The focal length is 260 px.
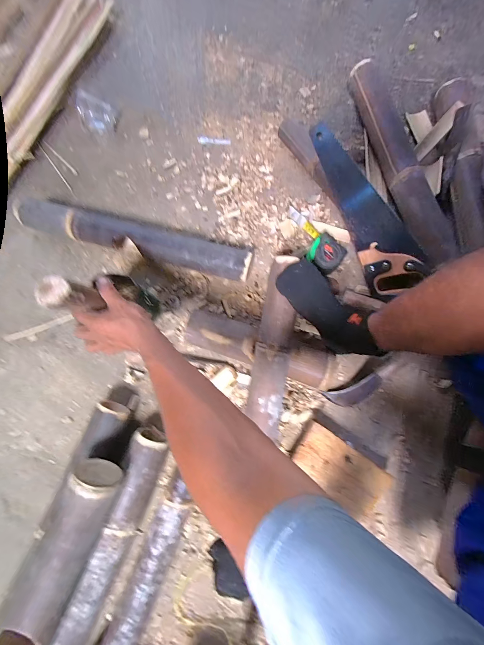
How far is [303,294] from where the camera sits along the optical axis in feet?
1.50

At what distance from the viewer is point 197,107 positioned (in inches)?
26.82

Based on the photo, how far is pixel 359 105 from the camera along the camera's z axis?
62.5 cm

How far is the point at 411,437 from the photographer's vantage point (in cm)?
52.9

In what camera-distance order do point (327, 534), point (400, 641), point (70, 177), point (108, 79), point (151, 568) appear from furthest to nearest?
point (108, 79)
point (70, 177)
point (151, 568)
point (327, 534)
point (400, 641)

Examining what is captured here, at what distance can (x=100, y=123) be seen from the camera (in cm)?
64.2

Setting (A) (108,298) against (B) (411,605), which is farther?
(A) (108,298)

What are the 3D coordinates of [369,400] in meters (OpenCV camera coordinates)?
(0.270, 0.163, 0.550)

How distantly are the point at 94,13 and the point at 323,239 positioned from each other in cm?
88.6

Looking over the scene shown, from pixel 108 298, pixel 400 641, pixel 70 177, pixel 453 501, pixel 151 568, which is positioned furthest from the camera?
pixel 70 177

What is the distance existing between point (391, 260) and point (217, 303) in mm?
383

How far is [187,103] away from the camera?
68.3cm

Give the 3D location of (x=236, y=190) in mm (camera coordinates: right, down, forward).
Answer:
(-13, -330, 635)

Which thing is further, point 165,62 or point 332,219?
point 165,62

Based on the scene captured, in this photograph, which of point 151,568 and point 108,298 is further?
point 151,568

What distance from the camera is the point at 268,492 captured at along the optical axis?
0.650 ft

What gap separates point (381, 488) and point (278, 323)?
357 mm

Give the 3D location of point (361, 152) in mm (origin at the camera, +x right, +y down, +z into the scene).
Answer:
(302, -430, 644)

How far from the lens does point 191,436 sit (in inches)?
9.48

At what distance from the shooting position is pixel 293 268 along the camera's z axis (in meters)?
0.46

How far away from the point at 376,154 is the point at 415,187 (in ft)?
0.42

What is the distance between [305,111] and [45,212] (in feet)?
2.28

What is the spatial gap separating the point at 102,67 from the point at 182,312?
755 mm
